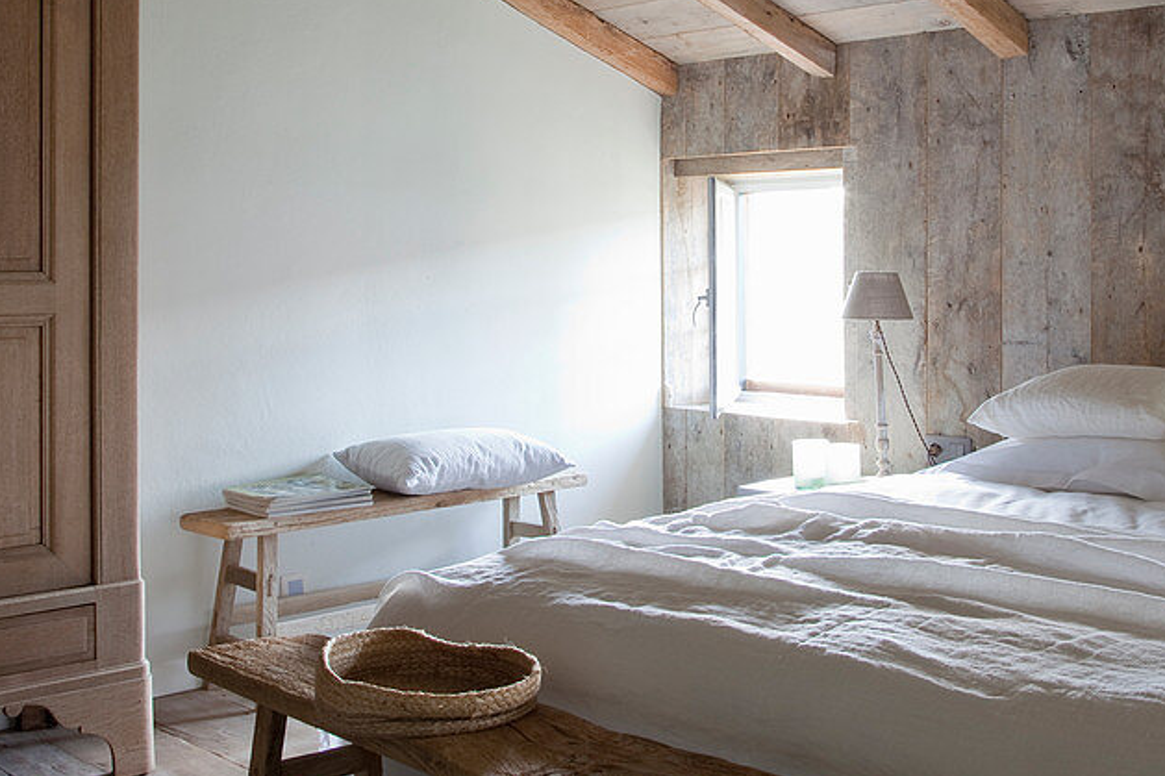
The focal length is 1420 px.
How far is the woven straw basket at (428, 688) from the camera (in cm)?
205.9
